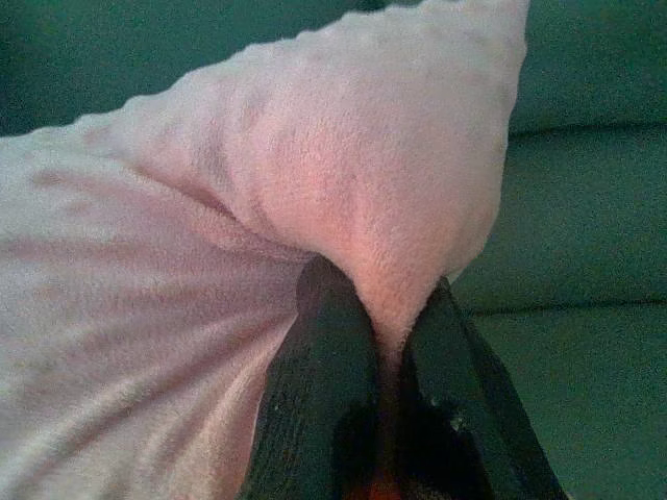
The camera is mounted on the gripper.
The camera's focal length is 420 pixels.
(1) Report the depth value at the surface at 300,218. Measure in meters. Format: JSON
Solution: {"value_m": 0.087}
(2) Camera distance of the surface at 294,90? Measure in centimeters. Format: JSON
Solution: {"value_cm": 9.8}
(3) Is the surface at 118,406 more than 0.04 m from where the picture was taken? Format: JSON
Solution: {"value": true}
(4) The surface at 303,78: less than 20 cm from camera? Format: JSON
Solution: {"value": true}
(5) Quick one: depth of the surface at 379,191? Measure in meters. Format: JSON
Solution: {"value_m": 0.074}
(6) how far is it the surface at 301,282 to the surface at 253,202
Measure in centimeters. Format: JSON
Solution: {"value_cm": 2.7}
